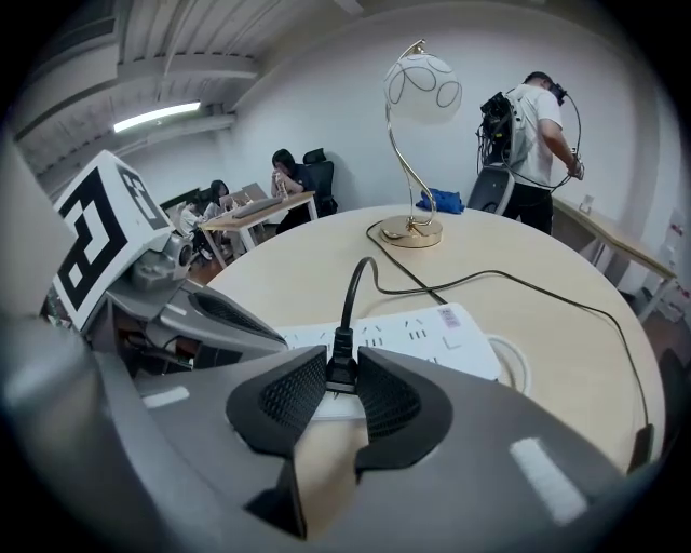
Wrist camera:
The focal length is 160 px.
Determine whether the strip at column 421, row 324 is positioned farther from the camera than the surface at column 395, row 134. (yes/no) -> no
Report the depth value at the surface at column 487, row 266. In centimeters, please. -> I'd estimate 24 cm.
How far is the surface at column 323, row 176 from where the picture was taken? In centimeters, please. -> It's roughly 164 cm from the lens.
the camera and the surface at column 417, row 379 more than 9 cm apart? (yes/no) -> no
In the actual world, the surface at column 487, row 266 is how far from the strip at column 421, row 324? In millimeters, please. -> About 210 mm apart.
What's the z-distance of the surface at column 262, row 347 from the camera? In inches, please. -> The surface at column 262, row 347 sits about 4 in away.
